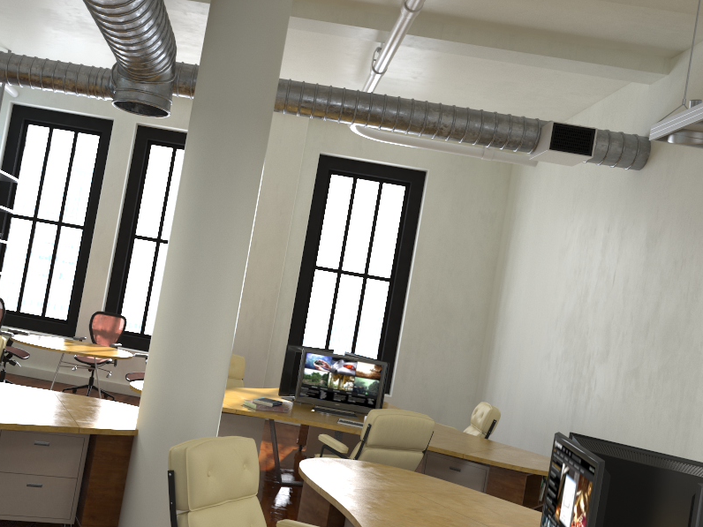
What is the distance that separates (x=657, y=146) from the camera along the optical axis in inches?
298

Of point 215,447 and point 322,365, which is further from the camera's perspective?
point 322,365

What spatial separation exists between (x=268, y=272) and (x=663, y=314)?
5567 millimetres

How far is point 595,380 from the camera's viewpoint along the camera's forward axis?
791 centimetres

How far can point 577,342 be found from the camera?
8486 millimetres

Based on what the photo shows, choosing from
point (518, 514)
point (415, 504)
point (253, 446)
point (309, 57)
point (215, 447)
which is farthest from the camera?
point (309, 57)

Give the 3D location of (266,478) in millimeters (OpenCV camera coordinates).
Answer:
(-816, 2055, 7449)

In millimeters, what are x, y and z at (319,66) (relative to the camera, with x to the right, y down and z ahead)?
(-382, -2267, 9097)

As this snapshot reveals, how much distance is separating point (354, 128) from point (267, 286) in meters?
2.57

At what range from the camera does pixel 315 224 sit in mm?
11614

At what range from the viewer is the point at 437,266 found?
11.6 meters

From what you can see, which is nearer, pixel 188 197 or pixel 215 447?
pixel 215 447

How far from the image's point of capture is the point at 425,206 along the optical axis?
38.2ft

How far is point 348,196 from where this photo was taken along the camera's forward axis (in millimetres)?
19461

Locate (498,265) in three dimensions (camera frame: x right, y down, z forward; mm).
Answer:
(2040, 28, 11603)

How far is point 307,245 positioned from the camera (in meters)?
11.6

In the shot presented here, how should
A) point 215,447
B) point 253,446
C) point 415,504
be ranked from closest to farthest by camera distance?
point 215,447 → point 253,446 → point 415,504

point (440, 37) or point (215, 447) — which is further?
point (440, 37)

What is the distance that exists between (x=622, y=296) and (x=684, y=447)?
179cm

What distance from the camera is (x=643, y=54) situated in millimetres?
7590

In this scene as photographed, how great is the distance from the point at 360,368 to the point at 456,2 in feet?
11.0

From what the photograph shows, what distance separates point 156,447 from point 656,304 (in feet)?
14.7

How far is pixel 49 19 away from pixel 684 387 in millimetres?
7353
